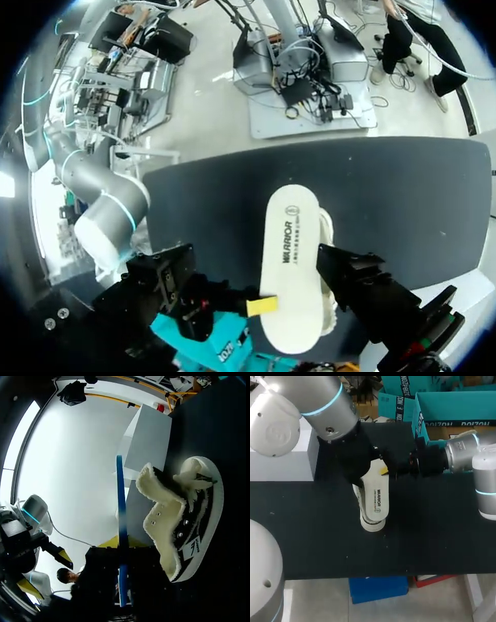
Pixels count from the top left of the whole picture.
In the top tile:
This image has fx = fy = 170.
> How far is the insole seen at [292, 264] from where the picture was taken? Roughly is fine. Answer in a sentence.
It's 183 millimeters away.
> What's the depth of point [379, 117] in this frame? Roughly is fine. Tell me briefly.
Estimated at 767 millimeters.
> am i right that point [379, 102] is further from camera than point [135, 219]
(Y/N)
Y
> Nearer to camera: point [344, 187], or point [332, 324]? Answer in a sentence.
The closer one is point [332, 324].
